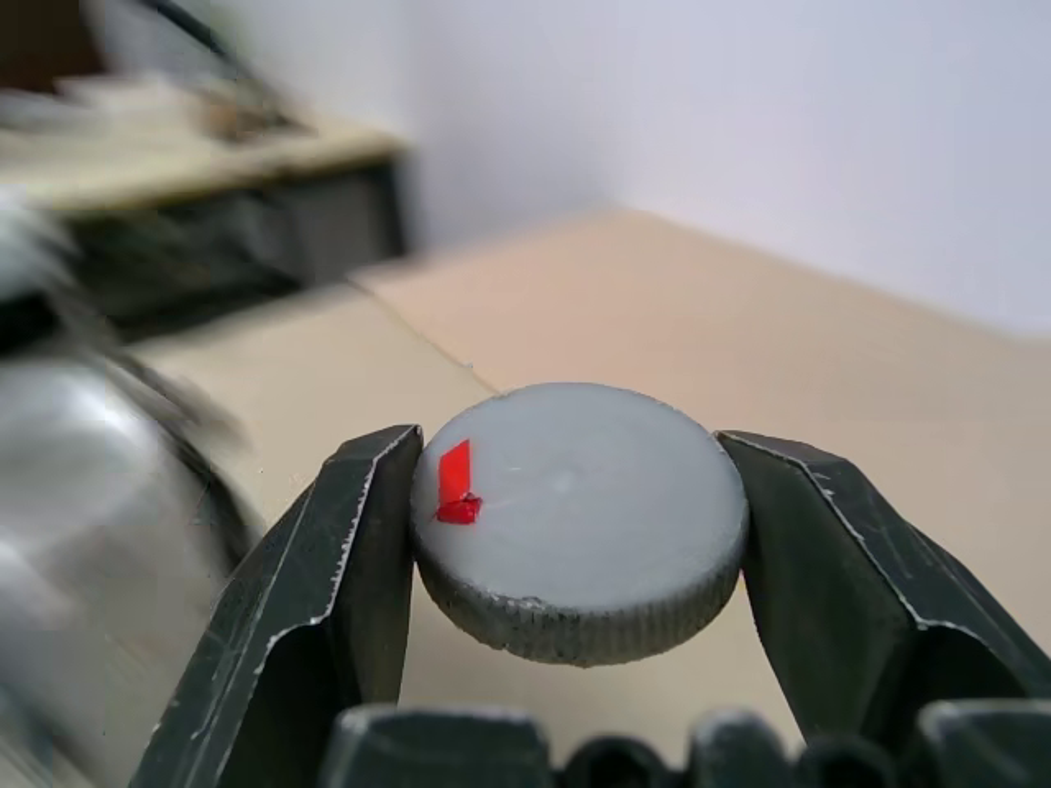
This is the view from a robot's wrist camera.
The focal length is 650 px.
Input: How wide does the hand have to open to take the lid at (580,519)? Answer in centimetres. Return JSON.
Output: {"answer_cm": 4.4}
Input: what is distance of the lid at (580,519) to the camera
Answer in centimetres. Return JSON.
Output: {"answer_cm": 8.3}
